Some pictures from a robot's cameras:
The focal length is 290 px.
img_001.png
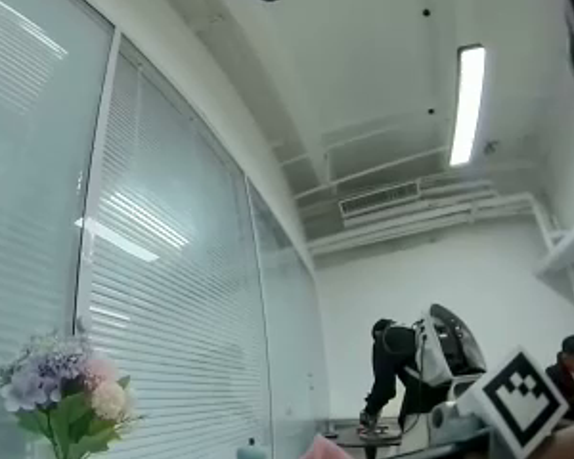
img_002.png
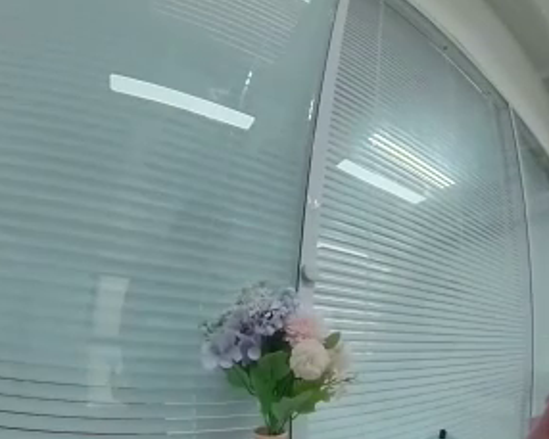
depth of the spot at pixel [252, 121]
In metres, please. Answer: 0.6m.
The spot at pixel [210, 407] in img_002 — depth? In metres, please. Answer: 0.4m.
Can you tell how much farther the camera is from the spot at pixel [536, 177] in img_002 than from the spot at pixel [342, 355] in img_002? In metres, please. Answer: 0.9m.
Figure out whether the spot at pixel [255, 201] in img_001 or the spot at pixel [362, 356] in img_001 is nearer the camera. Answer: The spot at pixel [255, 201] in img_001.
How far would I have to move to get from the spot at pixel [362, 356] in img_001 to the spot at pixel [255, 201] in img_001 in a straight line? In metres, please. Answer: 2.2m.
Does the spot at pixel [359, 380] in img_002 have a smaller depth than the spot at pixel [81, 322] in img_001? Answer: No.
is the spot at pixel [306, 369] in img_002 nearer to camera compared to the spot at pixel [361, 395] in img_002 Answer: Yes.
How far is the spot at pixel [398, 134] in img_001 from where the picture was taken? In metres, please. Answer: 3.3m.
